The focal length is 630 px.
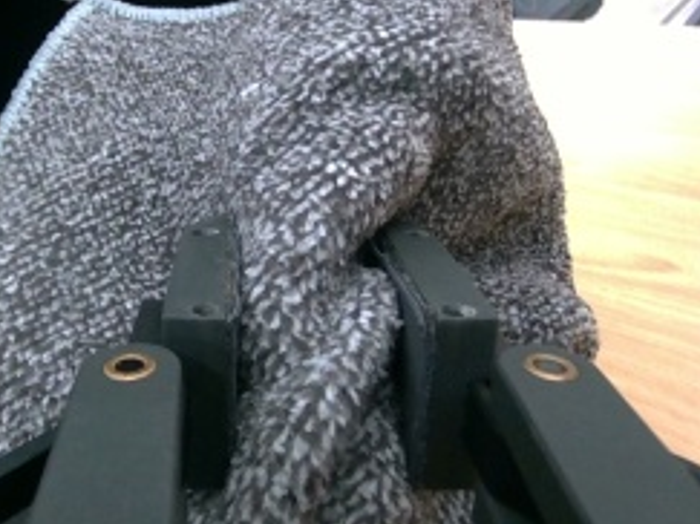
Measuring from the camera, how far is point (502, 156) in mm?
104

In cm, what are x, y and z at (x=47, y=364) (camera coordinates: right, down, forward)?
(-4.5, 1.5, 8.8)

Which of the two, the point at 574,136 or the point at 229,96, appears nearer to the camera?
the point at 229,96

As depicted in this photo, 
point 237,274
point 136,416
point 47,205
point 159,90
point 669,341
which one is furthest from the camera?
point 669,341

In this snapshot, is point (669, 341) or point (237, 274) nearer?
point (237, 274)

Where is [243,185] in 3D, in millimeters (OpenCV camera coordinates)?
(-16, -11, 92)

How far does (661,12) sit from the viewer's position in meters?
1.88

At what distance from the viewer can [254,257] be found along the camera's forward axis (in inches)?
3.37

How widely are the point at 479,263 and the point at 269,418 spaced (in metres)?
0.06

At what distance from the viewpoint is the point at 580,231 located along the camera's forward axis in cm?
31.9

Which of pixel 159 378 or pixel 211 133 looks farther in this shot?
pixel 211 133

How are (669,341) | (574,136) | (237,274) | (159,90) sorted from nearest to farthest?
(237,274) < (159,90) < (669,341) < (574,136)

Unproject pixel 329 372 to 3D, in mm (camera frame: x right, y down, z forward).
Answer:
(-3, 14, 79)

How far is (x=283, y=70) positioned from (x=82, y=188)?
45 millimetres

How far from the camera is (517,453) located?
0.07 metres

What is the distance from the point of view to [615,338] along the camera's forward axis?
26.7 cm

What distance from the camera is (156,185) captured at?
11.2 cm

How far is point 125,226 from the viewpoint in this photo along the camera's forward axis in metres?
0.10

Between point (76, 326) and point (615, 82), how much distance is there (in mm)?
410

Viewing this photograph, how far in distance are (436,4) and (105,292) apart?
0.226ft

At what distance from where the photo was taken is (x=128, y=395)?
6.2 cm

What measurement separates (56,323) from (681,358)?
0.23 m
